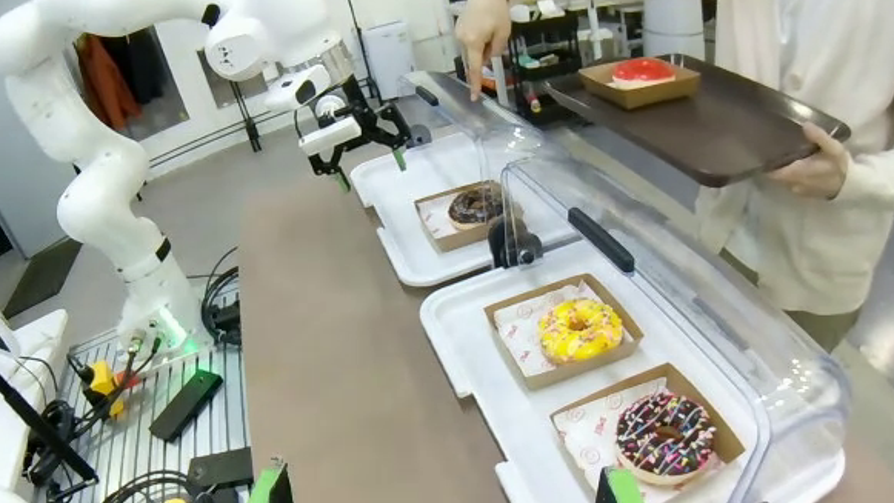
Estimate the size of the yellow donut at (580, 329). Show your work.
Real size ≈ 9.3 cm
Opposite edges: (540, 342), (618, 316)
Size in pixels = √((618 - 540)² + (342 - 316)²) = 82 px
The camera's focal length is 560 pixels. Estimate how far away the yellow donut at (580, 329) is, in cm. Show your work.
Distance = focal length · real size / size in pixels = 560 · 9.3 / 82 = 63.5 cm
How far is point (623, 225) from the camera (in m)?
0.460
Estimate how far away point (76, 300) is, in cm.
285.3
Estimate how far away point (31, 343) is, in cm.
107.8
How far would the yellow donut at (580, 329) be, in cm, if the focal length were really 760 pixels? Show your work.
Distance = focal length · real size / size in pixels = 760 · 9.3 / 82 = 86.2 cm
